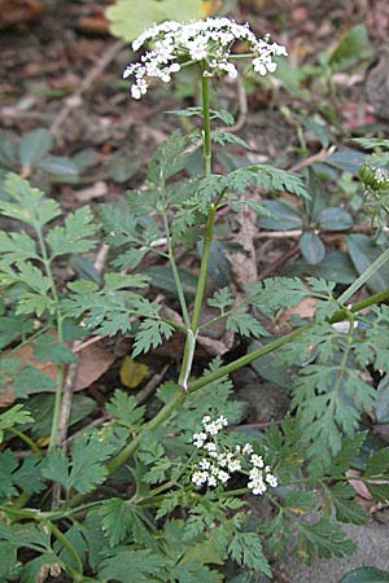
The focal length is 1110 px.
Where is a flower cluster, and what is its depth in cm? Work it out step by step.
Position in the image: (196, 49)
Edges: (127, 66), (284, 47)
Size in the image = √((284 - 127)² + (66 - 47)²) = 158 px
Real size ≈ 6.0 cm
Distance from the camera = focal length · real size / size in the image = 1110 · 6.0 / 158 = 42.2 cm
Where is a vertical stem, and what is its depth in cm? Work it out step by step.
Position in the image: (206, 240)
Edges: (186, 390), (204, 64)
Size in the image = √((204 - 186)² + (390 - 64)²) = 326 px
Real size ≈ 13.3 cm
Distance from the camera = focal length · real size / size in the image = 1110 · 13.3 / 326 = 45.3 cm
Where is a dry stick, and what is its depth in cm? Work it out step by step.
Position in the image: (70, 386)
Edges: (52, 508), (104, 244)
Size in the image = √((104 - 52)² + (508 - 244)²) = 269 px
Real size ≈ 13.6 cm
Distance from the camera = focal length · real size / size in the image = 1110 · 13.6 / 269 = 56.1 cm
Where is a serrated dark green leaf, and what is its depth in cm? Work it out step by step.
Position in the image: (73, 233)
Edges: (52, 254), (91, 215)
Size in the image = √((91 - 52)² + (254 - 215)²) = 55 px
Real size ≈ 2.6 cm
Distance from the camera = focal length · real size / size in the image = 1110 · 2.6 / 55 = 52.5 cm
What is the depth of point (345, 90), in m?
0.750
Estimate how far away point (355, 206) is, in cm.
59.9
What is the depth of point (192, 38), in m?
0.425
